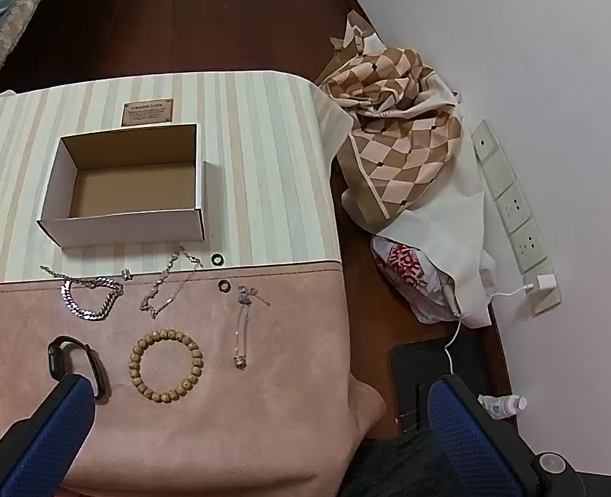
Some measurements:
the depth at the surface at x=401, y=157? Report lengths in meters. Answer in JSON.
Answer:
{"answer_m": 0.876}
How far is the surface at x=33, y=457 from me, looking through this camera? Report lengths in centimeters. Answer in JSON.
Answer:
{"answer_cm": 6.3}
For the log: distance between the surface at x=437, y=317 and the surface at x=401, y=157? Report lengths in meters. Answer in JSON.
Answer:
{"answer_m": 0.375}
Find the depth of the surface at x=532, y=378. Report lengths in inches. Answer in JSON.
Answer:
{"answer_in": 28.8}
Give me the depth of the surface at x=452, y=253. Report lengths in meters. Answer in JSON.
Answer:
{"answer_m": 0.769}
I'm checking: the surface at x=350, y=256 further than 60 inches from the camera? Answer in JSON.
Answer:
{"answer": false}
